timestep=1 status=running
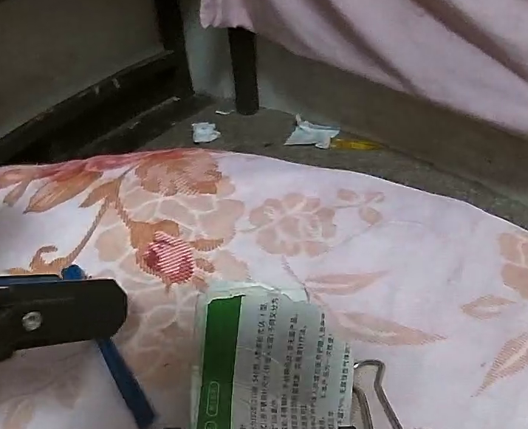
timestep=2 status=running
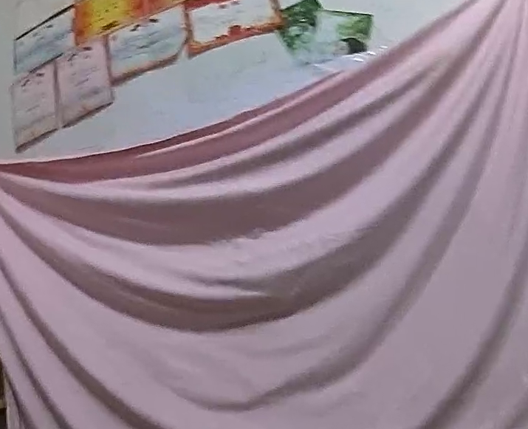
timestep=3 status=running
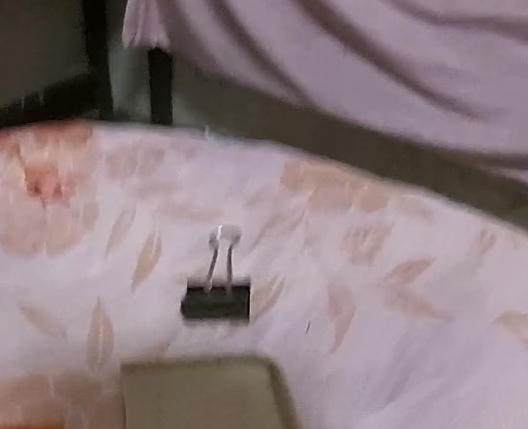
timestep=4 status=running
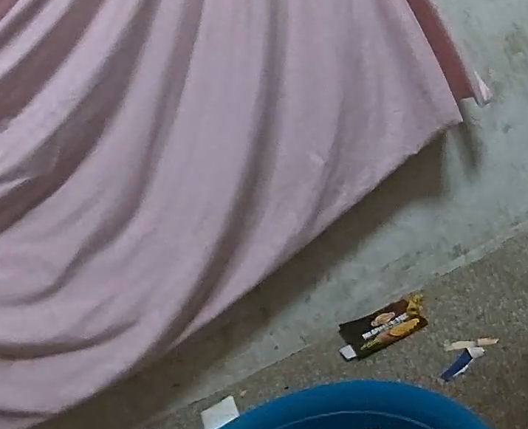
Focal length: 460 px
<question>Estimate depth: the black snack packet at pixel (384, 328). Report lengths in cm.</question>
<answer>106.3 centimeters</answer>
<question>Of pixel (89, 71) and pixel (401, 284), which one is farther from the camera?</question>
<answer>pixel (401, 284)</answer>
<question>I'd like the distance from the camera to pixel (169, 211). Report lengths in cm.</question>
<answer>96.1 centimeters</answer>
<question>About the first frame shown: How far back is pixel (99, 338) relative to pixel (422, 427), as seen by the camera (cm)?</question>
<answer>3.0 centimeters</answer>
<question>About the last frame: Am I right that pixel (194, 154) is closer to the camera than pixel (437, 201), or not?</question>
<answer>yes</answer>
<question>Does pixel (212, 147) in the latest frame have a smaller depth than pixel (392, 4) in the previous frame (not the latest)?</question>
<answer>no</answer>
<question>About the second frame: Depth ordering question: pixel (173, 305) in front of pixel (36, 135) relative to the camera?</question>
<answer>yes</answer>
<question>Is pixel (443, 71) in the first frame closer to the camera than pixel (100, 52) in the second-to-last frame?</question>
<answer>yes</answer>
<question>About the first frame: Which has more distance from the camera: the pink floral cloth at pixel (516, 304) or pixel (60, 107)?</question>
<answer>pixel (60, 107)</answer>
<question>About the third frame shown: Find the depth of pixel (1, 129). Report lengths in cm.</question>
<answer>116.5 centimeters</answer>
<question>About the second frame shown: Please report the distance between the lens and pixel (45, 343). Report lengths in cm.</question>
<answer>108.8 centimeters</answer>
